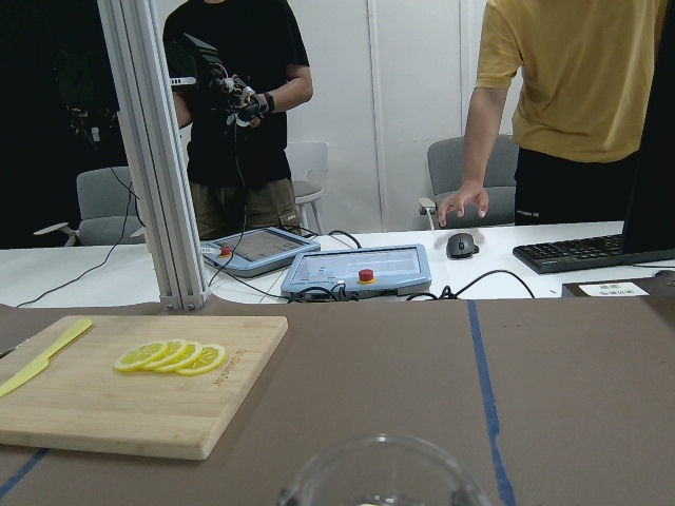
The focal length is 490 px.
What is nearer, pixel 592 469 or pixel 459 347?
pixel 592 469

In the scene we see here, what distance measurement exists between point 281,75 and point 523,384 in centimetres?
143.9

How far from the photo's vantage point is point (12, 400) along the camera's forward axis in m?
0.492

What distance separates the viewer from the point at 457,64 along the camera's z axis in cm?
233.2

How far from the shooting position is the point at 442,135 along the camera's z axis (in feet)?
8.009

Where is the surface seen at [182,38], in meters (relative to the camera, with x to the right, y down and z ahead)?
(-0.385, -0.526, 1.204)

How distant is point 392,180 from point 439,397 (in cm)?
215.2

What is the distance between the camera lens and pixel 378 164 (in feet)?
8.290

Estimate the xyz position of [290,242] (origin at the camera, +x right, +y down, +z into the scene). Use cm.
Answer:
(-12.2, -2.1, 123.3)

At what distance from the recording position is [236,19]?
5.188 feet

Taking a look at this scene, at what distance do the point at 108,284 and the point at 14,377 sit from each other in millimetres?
678

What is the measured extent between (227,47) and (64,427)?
143.3 cm

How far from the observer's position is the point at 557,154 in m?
1.303

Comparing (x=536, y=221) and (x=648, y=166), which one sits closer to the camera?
(x=648, y=166)

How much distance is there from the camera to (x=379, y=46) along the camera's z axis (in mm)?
2352

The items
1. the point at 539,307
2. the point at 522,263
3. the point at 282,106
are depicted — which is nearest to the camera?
the point at 539,307

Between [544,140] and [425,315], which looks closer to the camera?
[425,315]

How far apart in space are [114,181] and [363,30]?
4.737 feet

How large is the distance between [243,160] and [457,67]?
4.119 ft

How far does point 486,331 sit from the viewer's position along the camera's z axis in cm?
57.0

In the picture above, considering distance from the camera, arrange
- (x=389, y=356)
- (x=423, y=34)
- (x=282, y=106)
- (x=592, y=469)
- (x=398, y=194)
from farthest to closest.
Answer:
1. (x=398, y=194)
2. (x=423, y=34)
3. (x=282, y=106)
4. (x=389, y=356)
5. (x=592, y=469)

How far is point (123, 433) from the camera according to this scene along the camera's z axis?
425 millimetres

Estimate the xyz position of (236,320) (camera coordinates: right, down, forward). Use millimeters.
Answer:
(-130, 89, 621)
